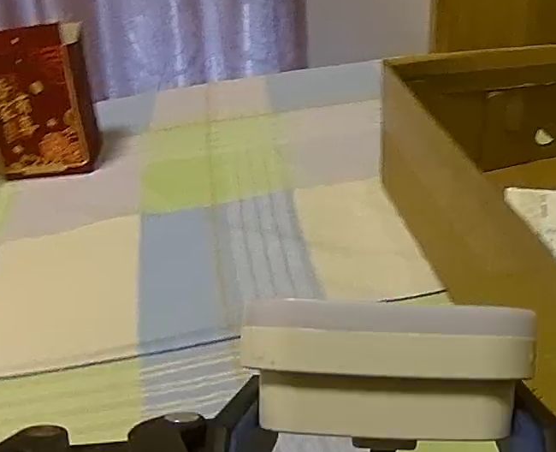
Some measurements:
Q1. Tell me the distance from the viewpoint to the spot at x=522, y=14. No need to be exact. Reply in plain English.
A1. That's 33 inches.

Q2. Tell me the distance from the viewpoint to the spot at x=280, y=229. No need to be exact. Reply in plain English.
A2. That's 22 inches.

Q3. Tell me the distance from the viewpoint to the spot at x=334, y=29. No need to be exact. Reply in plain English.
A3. That's 52 inches.

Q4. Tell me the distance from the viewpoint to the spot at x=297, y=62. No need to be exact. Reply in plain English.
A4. That's 67 inches.

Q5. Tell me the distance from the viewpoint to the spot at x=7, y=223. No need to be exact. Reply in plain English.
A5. That's 23 inches.

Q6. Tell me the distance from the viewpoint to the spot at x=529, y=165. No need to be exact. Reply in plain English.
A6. That's 23 inches.

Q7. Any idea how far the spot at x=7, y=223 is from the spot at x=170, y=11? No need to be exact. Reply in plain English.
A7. Best guess: 43 inches.

